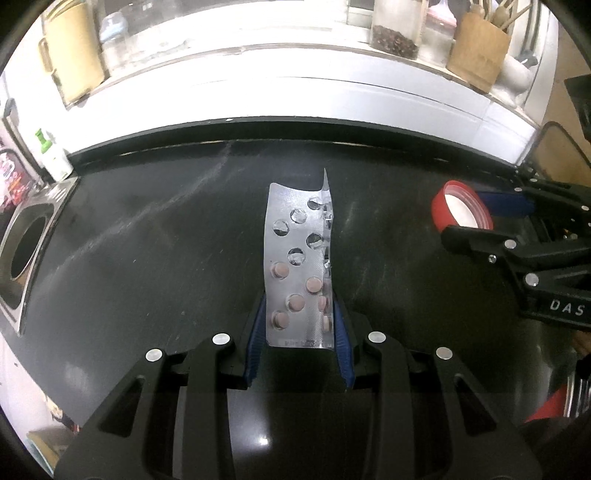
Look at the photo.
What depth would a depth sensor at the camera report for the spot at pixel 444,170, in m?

0.348 m

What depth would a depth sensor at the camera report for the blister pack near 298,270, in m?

0.121 m

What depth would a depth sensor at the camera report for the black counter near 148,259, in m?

0.242 m

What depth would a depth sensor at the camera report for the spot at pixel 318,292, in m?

0.115 m

